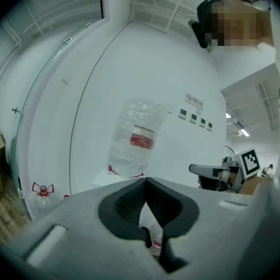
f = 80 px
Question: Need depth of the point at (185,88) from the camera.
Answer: I'd say 717mm.

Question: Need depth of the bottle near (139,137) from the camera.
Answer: I'd say 400mm.

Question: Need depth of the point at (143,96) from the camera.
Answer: I'd say 657mm.

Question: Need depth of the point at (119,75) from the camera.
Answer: I'd say 627mm.

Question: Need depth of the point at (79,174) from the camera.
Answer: I'd say 579mm.

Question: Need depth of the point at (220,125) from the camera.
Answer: I'd say 783mm.

